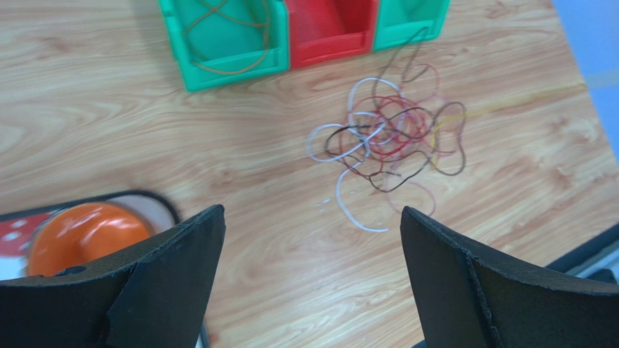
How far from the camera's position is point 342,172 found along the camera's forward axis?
408mm

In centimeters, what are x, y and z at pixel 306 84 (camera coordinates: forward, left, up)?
(41.3, 1.0, 12.2)

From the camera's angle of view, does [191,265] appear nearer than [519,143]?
Yes

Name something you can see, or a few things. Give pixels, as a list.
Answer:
- brown cable (266, 40)

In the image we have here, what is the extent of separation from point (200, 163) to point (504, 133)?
1.538ft

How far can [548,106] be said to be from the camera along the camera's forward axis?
1.814 ft

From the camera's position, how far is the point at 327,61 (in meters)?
0.429

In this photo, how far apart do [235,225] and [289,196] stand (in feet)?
0.237

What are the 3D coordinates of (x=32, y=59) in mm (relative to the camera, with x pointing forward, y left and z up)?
(320, 290, 121)

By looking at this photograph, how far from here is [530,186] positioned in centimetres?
50.8

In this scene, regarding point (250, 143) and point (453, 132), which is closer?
point (250, 143)

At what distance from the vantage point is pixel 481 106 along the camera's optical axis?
0.503 meters

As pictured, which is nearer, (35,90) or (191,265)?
(191,265)

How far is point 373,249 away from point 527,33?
0.504 meters

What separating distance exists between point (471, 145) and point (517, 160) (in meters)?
0.095

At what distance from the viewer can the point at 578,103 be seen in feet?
1.902

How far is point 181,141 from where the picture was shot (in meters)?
0.353

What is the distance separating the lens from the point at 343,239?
0.393 meters
